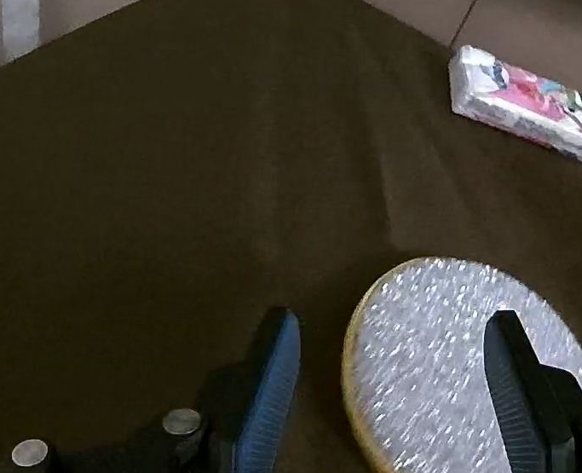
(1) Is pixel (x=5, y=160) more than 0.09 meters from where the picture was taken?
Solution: yep
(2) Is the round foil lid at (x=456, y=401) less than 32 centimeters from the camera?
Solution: yep
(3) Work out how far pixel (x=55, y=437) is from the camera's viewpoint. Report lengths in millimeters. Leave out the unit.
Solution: 132
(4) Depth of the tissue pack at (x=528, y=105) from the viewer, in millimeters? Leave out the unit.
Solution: 284
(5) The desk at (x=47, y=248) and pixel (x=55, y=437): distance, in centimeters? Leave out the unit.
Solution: 6.5
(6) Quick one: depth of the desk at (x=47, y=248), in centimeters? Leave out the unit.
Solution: 16.7
